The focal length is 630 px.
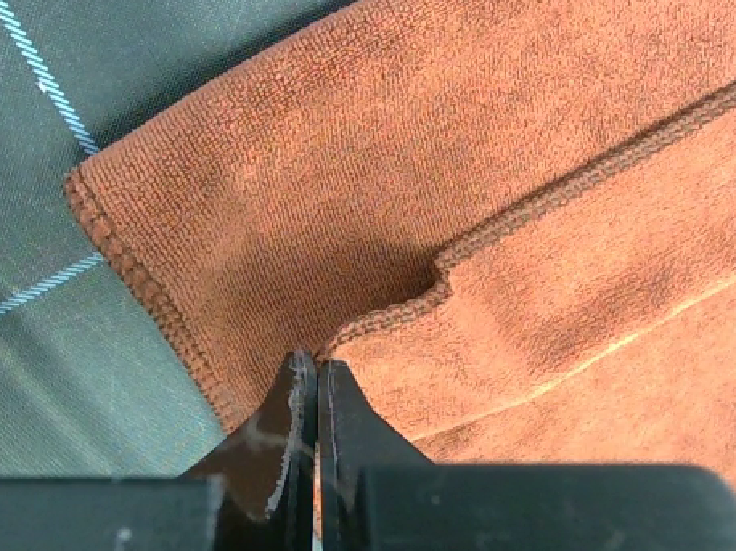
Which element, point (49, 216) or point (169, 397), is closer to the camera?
point (49, 216)

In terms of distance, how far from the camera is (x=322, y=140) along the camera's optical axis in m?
0.153

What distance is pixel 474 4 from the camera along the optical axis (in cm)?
15.1

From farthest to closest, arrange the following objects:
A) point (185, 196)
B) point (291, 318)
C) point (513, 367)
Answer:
point (513, 367), point (291, 318), point (185, 196)

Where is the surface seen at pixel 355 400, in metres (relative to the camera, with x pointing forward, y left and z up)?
(0.109, 0.002, -0.022)

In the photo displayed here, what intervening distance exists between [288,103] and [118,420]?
0.344 ft

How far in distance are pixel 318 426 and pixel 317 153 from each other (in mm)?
76

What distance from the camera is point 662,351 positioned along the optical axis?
0.234m

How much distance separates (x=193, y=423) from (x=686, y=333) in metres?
0.176

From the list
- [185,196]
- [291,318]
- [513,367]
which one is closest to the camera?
[185,196]

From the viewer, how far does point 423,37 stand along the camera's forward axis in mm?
151

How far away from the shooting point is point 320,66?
0.479 ft

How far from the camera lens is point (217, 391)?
0.554ft

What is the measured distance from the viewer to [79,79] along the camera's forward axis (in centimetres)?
14.1

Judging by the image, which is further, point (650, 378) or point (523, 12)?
point (650, 378)

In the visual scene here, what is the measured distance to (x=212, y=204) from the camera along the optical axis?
5.79 inches

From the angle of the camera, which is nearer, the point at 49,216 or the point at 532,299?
the point at 49,216

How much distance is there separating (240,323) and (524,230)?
0.081 m

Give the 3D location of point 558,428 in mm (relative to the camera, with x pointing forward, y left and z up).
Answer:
(234, -69, -56)

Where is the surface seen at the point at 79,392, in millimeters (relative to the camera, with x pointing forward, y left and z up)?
(173, 82, -33)

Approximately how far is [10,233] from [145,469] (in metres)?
0.084

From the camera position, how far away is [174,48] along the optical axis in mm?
146

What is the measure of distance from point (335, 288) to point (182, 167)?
0.050m
